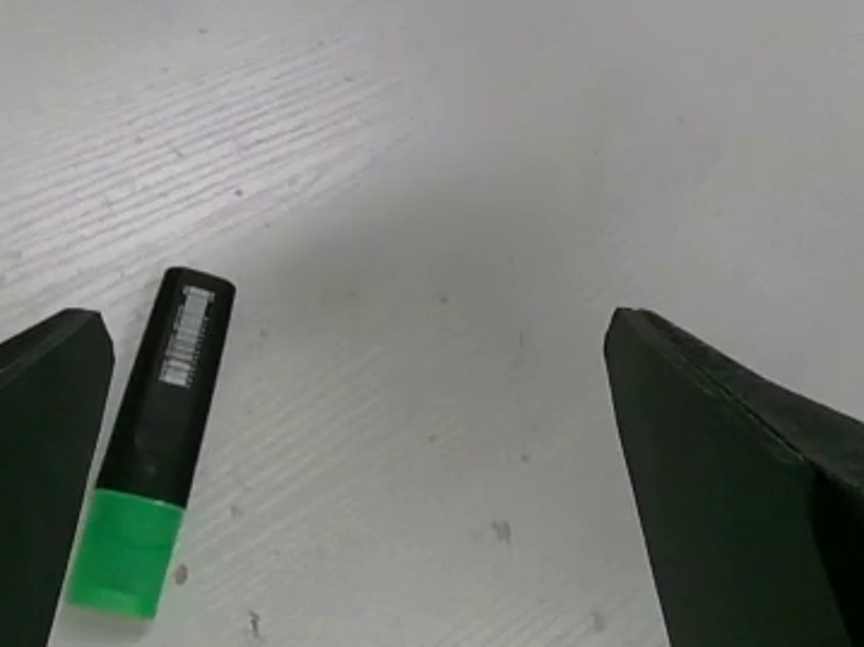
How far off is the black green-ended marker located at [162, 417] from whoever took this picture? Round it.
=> roughly 28 cm
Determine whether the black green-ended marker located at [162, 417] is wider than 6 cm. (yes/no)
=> no
